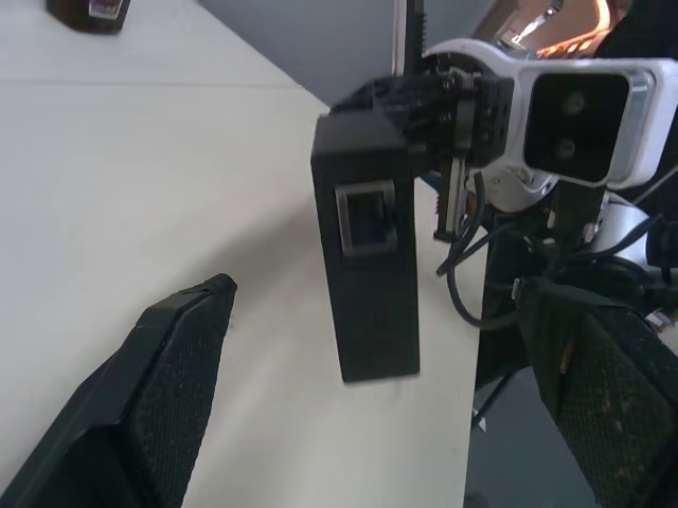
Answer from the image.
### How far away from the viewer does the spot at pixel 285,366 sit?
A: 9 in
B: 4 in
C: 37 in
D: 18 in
A

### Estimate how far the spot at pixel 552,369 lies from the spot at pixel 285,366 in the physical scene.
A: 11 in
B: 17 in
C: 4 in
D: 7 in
D

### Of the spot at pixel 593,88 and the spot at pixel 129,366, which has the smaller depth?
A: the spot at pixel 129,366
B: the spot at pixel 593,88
A

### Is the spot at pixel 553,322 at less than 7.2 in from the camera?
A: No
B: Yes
B

